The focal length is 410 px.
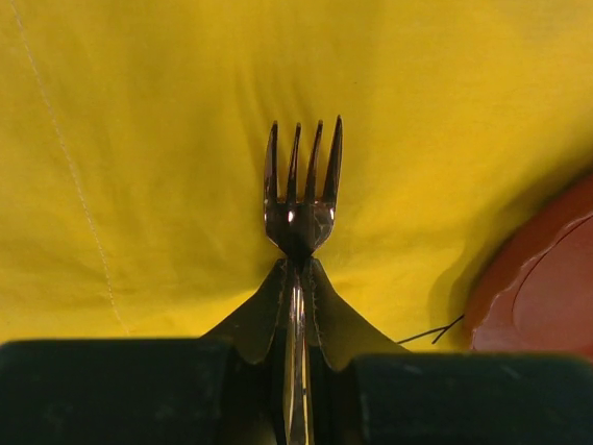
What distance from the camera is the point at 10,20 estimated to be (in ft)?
0.28

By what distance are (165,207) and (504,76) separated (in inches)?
4.19

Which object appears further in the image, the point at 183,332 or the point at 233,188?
the point at 183,332

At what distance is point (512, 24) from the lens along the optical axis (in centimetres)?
10.7

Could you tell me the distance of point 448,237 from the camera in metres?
0.15

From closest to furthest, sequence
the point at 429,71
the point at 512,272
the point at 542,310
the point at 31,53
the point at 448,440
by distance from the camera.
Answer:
the point at 448,440 < the point at 31,53 < the point at 429,71 < the point at 512,272 < the point at 542,310

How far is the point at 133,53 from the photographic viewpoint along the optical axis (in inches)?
3.71

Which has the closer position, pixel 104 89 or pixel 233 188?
pixel 104 89

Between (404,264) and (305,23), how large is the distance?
9.5 cm

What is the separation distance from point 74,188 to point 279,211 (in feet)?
0.19

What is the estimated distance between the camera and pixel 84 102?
99 mm

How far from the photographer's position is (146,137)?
107mm

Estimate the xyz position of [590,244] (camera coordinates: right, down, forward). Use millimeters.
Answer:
(122, 9, 168)

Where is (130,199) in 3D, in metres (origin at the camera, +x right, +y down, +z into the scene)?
(-0.048, -0.007, 0.117)

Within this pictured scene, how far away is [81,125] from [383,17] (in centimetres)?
8.1

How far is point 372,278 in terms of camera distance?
0.16 metres

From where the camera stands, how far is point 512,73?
0.381ft

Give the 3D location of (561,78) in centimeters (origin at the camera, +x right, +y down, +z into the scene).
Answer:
(7.9, -4.3, 12.0)

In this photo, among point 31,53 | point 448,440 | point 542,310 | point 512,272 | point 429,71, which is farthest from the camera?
point 542,310

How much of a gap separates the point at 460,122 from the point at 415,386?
0.11 metres

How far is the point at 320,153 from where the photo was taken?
11.9cm

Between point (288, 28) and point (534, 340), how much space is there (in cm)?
19.6
